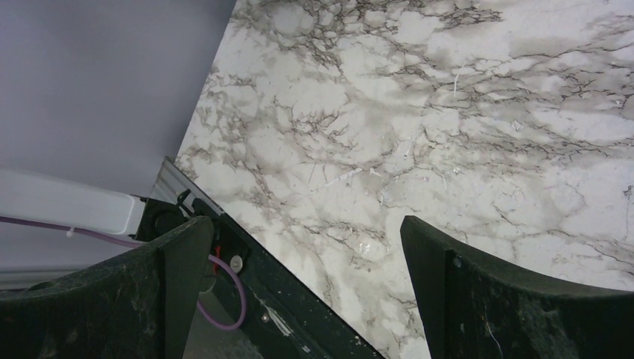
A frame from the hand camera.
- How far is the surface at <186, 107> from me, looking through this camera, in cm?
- 74.3cm
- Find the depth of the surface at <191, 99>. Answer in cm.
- 74.3cm
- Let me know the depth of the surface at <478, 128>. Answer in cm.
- 33.0cm
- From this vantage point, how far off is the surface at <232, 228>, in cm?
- 55.3cm
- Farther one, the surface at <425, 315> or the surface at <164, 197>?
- the surface at <164, 197>
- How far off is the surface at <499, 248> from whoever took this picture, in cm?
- 30.0cm
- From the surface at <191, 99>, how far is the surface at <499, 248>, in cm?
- 68.7cm
